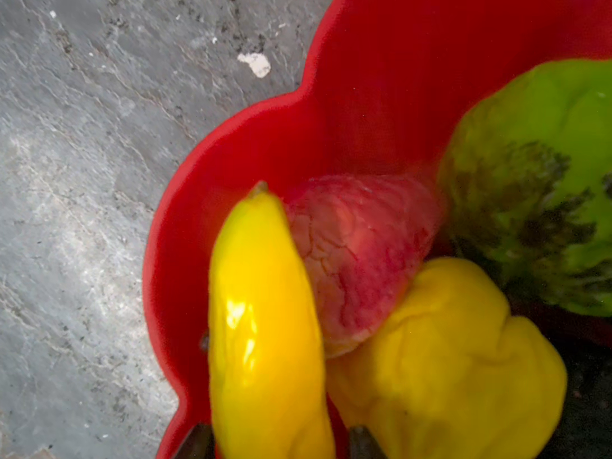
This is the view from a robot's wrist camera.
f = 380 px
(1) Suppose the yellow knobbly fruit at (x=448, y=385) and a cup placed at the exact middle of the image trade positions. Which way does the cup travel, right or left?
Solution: right
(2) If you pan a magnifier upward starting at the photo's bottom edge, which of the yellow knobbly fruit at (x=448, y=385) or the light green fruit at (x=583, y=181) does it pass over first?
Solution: the yellow knobbly fruit
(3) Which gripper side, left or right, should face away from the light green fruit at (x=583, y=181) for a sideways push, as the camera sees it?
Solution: left
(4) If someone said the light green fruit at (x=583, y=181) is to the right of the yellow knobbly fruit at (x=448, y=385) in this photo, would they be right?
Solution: yes
